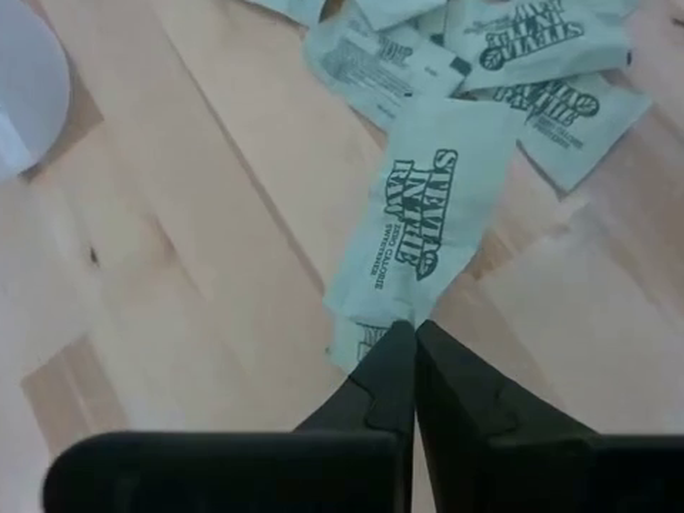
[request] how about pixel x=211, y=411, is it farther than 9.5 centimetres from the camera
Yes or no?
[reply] Yes.
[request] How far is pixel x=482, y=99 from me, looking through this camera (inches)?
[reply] ~6.1 inches.
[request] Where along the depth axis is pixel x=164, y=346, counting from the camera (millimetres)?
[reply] ~183 millimetres.
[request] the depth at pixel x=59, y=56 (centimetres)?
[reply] ~21.5 centimetres.
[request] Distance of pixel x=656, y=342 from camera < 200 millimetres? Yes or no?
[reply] Yes.
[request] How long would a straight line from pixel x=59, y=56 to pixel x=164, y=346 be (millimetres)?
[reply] ~142 millimetres.
